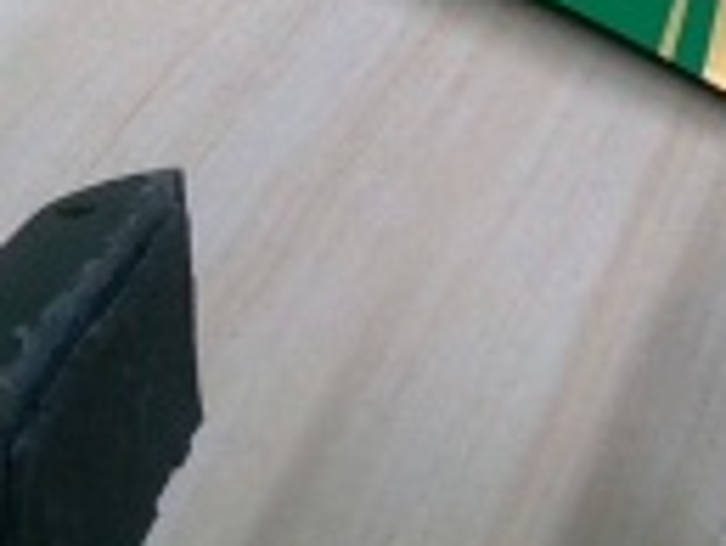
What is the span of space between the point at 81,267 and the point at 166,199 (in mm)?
12

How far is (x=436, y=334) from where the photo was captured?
0.137 meters

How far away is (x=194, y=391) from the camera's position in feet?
0.317

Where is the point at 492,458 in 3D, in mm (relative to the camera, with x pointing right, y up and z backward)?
(14, -20, -132)

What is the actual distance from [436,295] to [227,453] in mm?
28

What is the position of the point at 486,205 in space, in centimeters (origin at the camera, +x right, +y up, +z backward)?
(1.5, 0.8, -14.3)

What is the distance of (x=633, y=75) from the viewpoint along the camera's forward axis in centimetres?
15.1

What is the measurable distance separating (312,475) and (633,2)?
68 mm

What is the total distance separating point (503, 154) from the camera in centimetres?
14.6

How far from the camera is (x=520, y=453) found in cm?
13.2

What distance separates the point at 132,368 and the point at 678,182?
0.084 metres

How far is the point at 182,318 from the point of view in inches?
3.64

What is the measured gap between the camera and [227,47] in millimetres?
150

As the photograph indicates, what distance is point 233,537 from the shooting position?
0.420 feet

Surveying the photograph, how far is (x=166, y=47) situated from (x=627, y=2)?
0.057m

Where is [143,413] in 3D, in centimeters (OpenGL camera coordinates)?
(-1.4, -0.9, -8.6)

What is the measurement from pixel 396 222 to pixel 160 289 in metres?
0.058

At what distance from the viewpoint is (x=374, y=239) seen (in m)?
0.141
